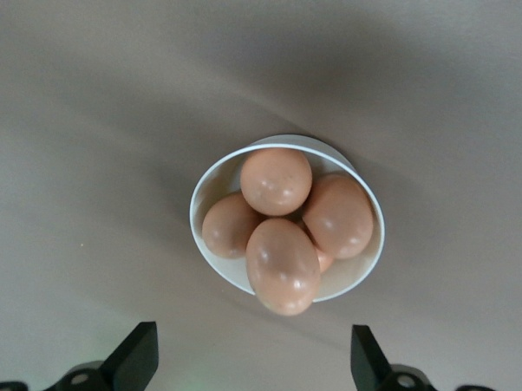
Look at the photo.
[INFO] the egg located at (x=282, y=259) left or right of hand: right
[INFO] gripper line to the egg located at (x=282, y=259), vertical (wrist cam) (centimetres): up: 2.9
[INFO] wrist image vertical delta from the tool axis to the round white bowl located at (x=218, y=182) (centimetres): up: 7.1
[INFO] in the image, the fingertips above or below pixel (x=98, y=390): above
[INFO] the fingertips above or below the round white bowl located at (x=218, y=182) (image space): below
